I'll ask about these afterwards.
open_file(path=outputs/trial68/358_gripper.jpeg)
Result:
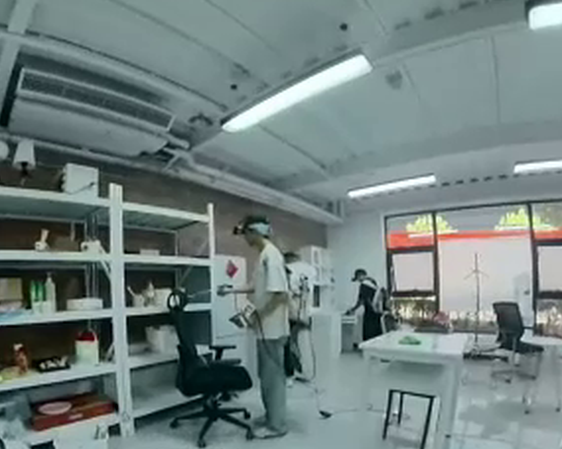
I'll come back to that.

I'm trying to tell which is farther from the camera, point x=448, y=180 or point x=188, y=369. Point x=448, y=180.
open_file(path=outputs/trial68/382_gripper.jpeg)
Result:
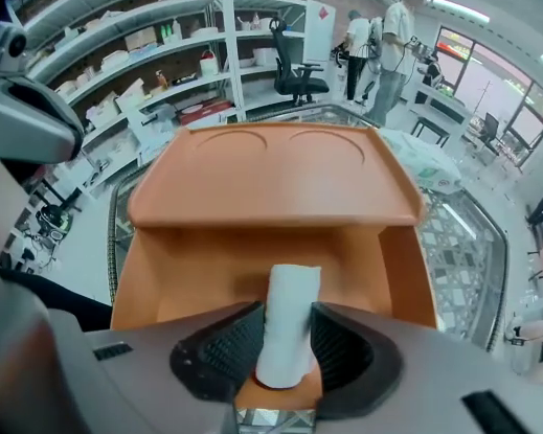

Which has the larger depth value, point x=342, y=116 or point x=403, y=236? Point x=342, y=116.
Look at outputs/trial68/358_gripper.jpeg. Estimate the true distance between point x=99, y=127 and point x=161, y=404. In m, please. About 2.49 m.
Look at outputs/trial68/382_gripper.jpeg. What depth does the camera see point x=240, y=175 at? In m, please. About 0.14 m.
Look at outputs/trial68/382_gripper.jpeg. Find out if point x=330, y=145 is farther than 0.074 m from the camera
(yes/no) Yes.
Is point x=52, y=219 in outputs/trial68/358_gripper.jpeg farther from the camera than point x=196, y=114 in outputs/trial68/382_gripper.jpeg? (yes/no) Yes.
